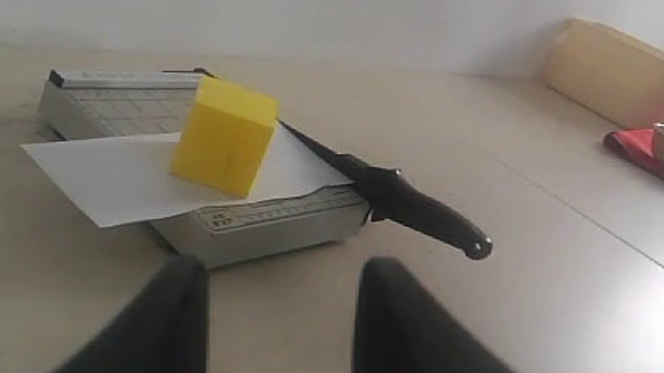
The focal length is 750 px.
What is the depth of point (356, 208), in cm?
62.2
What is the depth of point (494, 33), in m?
1.351
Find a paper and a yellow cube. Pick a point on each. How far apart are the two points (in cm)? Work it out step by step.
Paper: at (118, 178), depth ~ 51.7 cm
Yellow cube: at (230, 121), depth ~ 53.3 cm
Difference in the image plane ~ 8.4 cm
Depth difference = 53.3 - 51.7 = 1.6 cm
Total distance = sqrt(difference in the image plane**2 + depth difference**2) = sqrt(8.4**2 + 1.6**2) = 8.6 cm
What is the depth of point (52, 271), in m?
0.465
